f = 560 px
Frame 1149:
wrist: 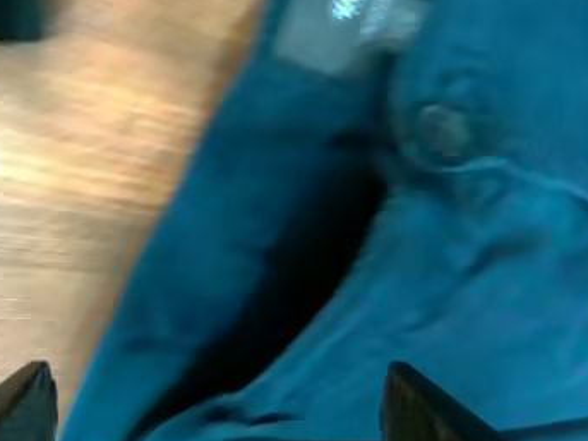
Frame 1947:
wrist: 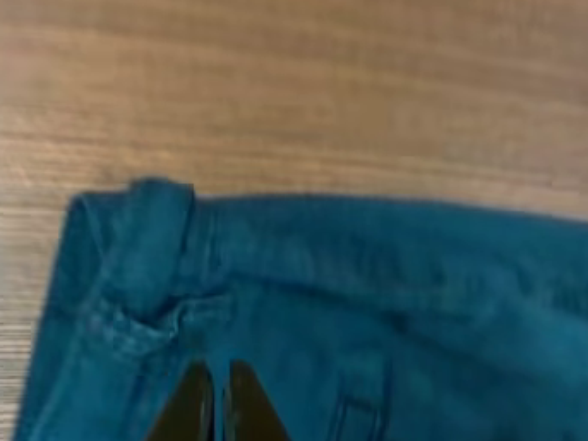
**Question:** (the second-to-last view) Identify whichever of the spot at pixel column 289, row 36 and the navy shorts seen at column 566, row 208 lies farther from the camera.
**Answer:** The navy shorts seen at column 566, row 208.

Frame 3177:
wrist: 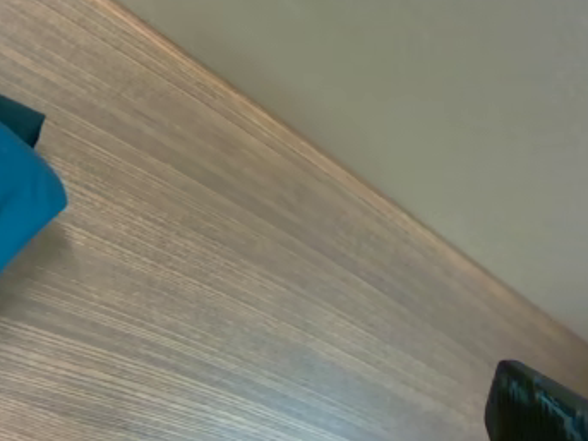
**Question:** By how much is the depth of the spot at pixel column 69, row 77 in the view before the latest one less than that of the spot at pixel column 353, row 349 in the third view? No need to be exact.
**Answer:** 28 cm.

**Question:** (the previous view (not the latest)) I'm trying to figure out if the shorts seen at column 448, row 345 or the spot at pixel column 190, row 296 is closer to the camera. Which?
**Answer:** The spot at pixel column 190, row 296.

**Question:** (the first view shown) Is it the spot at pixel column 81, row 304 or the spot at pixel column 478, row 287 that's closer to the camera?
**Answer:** The spot at pixel column 81, row 304.

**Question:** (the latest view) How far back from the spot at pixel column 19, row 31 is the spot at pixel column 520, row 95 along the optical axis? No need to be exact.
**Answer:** 6 cm.

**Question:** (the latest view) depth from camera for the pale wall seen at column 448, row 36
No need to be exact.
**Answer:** 38 cm.

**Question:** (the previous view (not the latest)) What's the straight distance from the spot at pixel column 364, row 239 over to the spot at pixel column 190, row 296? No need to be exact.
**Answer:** 7 cm.

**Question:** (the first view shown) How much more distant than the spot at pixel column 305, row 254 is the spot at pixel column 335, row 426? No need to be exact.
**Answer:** 3 cm.

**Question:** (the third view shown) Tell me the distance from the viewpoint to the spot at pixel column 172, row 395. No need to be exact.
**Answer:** 36 cm.

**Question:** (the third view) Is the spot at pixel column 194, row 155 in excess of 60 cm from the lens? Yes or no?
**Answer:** No.

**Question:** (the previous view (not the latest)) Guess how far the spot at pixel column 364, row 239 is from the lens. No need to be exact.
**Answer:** 23 cm.

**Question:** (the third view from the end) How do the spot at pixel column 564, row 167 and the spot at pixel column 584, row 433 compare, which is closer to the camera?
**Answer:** The spot at pixel column 564, row 167.

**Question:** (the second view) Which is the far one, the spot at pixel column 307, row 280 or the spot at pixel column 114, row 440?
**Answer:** The spot at pixel column 307, row 280.

